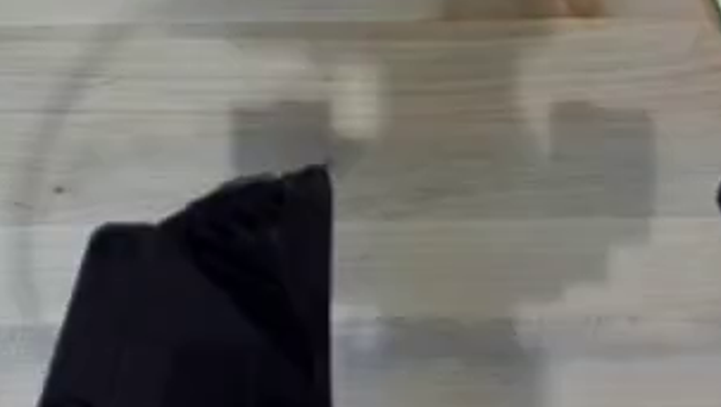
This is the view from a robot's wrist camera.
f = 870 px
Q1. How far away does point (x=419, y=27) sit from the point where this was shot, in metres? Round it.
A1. About 0.39 metres

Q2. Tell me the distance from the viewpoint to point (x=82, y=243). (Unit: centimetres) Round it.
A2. About 40 centimetres

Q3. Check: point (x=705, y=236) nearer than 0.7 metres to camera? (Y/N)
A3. Y

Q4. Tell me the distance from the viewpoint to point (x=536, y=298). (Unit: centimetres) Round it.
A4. About 41 centimetres

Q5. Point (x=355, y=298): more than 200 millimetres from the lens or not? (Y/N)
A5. Y

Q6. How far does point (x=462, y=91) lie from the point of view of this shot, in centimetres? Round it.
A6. About 39 centimetres

